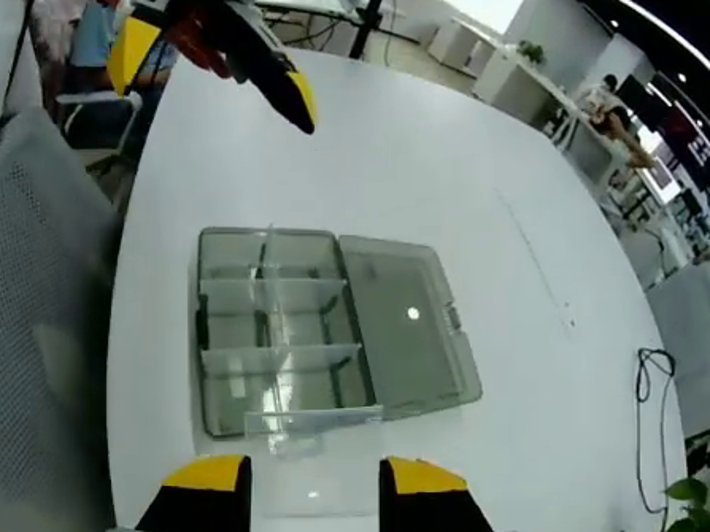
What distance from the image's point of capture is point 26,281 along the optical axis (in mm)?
153

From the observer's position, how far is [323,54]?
2.267 ft

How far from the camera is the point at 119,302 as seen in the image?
23.0cm

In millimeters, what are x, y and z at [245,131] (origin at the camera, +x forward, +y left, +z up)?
(413, 142, 187)

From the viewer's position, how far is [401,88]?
0.708 meters

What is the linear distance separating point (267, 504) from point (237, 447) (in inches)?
1.93

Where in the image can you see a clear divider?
(315, 453)

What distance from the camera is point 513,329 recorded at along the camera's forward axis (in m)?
0.384

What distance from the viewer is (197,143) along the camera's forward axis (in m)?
0.370

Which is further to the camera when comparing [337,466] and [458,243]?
[458,243]

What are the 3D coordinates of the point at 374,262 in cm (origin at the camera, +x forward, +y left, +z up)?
(31.6, -1.8, 0.3)

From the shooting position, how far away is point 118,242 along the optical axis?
27.5 centimetres

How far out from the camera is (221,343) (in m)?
0.246

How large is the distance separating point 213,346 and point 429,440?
203 millimetres

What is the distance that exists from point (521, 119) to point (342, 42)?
3.376 m

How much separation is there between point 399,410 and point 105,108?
112.6cm

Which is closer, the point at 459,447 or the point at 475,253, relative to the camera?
the point at 459,447

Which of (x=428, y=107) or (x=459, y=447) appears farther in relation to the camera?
(x=428, y=107)
